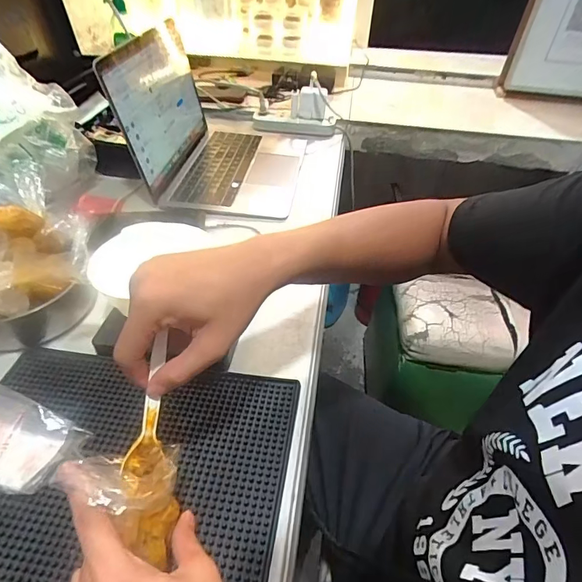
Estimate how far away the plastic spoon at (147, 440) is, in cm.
29.9
